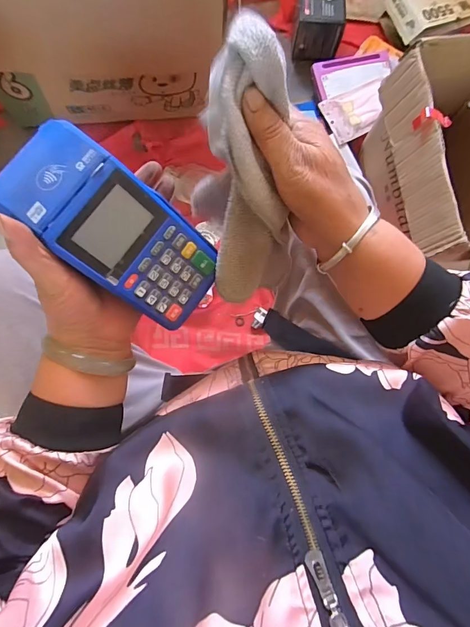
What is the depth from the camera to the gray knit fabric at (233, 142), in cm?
26.8
